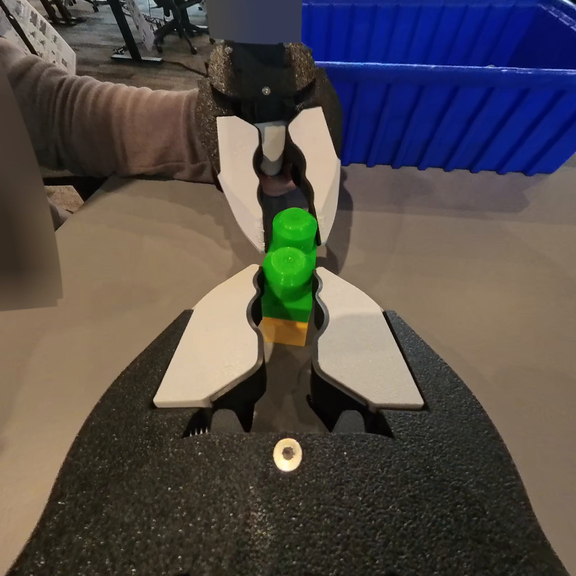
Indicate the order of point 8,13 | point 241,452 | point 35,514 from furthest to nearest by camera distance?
point 8,13 > point 35,514 > point 241,452

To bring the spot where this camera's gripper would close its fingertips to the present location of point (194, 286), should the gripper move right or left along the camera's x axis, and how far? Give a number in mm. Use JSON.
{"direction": "left", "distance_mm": 83}

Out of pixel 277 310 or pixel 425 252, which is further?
pixel 425 252

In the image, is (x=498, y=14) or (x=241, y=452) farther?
(x=498, y=14)

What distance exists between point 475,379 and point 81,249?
0.36 meters

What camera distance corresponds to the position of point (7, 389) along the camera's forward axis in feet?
0.56

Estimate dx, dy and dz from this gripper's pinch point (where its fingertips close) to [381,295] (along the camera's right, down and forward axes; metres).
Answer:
(0.082, 0.017, 0.067)

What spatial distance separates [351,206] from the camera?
27.0 cm

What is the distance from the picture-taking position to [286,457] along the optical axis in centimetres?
5.2

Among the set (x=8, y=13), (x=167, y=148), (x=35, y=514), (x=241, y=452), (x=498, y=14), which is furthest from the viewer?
(x=8, y=13)

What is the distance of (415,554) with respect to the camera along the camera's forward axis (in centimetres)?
3.7

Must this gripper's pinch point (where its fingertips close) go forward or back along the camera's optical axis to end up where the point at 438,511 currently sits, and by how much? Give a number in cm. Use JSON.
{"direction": "back", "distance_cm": 10.2}

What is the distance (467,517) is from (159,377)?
0.07 metres

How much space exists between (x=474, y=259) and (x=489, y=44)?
397 mm

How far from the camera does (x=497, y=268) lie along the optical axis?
0.22 m

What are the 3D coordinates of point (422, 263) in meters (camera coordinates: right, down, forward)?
(0.127, -0.023, 0.228)

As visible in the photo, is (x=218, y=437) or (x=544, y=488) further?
(x=544, y=488)

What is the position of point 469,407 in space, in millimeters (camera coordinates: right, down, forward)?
(45, 30, 61)

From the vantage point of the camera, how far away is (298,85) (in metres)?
0.16

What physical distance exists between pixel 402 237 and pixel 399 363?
20.6 cm

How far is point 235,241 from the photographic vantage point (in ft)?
0.80

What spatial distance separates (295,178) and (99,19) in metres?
5.34

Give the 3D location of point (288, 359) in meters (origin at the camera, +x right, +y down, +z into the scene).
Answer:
(0.000, 0.054, 0.182)

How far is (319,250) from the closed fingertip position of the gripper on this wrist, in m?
0.10

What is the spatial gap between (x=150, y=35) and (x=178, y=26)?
1.496 ft

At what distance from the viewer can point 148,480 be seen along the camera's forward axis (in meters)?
0.04

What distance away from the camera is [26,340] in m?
0.19
